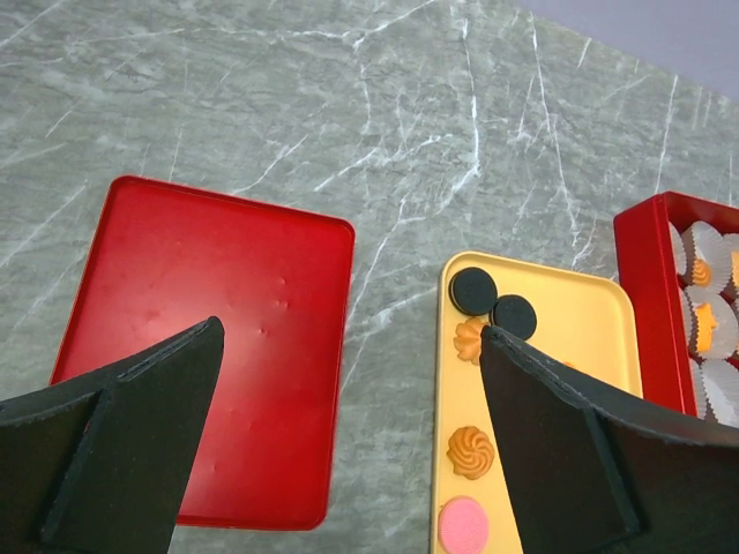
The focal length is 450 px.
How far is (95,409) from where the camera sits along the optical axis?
0.266ft

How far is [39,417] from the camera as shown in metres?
0.071

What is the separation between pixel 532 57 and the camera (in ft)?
1.810

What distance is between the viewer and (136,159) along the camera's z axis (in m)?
0.370

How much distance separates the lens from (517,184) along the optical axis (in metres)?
0.486

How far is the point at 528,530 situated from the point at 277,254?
1.021 feet

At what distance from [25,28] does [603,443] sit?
501mm

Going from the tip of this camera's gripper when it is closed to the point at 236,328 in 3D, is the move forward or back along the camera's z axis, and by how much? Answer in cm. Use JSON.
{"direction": "forward", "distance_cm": 20.6}

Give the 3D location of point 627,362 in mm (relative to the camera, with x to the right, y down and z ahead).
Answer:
(265, 85, 458)

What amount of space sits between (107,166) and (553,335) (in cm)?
42.6

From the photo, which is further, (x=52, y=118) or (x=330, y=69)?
(x=330, y=69)

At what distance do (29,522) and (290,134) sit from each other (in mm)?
392

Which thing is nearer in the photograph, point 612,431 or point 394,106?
point 612,431

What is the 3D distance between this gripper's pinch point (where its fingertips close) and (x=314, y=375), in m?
0.225

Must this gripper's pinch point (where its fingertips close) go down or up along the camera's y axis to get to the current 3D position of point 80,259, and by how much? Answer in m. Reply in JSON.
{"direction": "up", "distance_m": 0.033}

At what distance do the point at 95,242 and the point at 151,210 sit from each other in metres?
0.048

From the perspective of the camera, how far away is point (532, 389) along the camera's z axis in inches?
4.03

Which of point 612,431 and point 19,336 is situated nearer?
point 612,431

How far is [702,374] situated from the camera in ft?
1.518

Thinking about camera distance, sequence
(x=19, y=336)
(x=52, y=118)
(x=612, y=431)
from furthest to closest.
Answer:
1. (x=52, y=118)
2. (x=19, y=336)
3. (x=612, y=431)

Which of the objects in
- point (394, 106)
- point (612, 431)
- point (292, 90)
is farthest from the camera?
point (394, 106)

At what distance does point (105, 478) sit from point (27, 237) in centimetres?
32.5

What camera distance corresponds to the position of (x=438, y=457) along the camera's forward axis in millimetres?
369

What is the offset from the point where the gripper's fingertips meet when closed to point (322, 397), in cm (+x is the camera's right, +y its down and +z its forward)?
(-3.0, 7.6, 21.1)

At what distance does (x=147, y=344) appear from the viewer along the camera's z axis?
33.3cm

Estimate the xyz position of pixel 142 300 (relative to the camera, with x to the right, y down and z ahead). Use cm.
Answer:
(-17.1, 1.6, 34.0)

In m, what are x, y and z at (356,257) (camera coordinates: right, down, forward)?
(-0.010, -0.020, 0.404)
